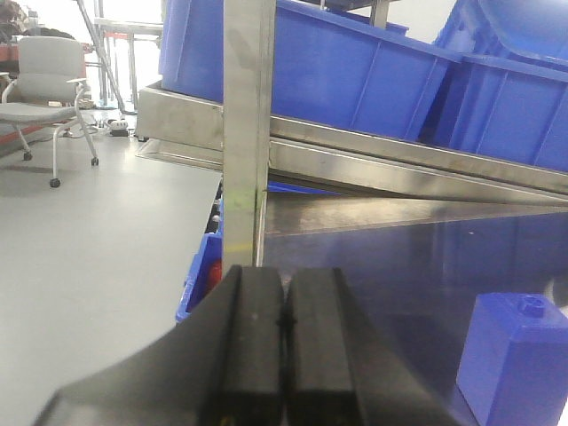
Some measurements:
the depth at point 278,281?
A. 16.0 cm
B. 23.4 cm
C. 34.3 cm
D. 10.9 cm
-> D. 10.9 cm
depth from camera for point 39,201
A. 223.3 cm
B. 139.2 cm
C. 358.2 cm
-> A. 223.3 cm
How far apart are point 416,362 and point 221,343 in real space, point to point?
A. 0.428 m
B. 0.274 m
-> B. 0.274 m
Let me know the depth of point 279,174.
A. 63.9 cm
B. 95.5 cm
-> A. 63.9 cm
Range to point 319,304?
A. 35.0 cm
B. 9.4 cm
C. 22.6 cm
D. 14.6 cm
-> B. 9.4 cm
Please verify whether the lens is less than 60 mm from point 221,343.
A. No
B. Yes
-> A. No
